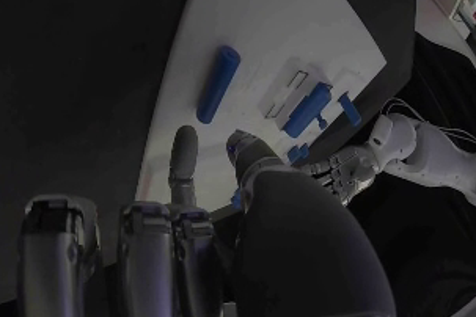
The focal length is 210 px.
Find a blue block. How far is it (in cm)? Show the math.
Location: (227, 65)
Edges: (203, 123), (232, 48)
Apparent size = sqrt((232 - 203)**2 + (123 - 48)**2) = 80 px
Physical size ~ 5.0 cm
Depth = focal length * physical size / apparent size = 210 * 5.0 / 80 = 13.1 cm
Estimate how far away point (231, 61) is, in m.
0.123
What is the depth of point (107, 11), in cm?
7.9
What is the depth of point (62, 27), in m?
0.071
